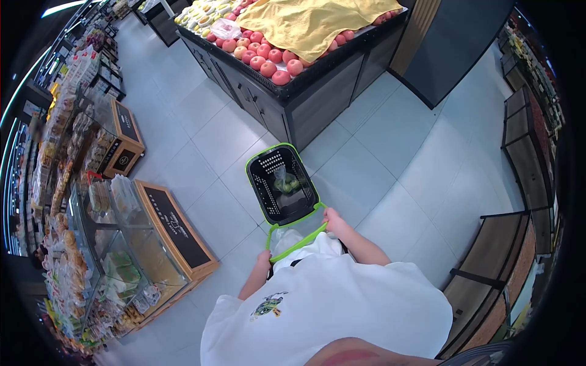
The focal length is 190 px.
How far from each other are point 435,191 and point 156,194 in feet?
10.542

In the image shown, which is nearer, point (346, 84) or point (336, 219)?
point (336, 219)

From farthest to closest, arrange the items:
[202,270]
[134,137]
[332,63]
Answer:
[134,137]
[202,270]
[332,63]

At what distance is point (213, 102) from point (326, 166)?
137.1cm

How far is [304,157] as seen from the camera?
1744mm

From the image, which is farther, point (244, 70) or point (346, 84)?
point (346, 84)

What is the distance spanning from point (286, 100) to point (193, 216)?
140.9 cm

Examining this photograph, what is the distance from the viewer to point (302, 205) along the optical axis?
153.8cm

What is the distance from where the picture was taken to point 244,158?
1.715m

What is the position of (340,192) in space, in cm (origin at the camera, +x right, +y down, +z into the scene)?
(51.4, 18.5, 164.6)

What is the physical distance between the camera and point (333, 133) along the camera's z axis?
1.684m

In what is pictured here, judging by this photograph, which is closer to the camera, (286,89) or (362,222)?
(286,89)

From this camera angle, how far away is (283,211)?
1.496 metres

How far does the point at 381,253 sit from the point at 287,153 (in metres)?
1.011

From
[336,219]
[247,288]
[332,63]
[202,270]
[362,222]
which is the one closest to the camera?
[247,288]

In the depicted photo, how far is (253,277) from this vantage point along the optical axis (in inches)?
22.68

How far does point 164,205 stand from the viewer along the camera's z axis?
219.4cm

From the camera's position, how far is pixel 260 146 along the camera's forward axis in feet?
5.607

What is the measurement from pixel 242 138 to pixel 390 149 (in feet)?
4.657

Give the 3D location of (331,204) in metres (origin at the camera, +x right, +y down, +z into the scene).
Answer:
(0.426, 0.290, 1.641)

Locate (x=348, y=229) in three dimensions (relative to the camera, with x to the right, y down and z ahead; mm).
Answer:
(214, 191, 577)

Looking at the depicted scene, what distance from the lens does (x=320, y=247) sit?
22.84 inches

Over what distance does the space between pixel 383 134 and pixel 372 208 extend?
2.295 ft
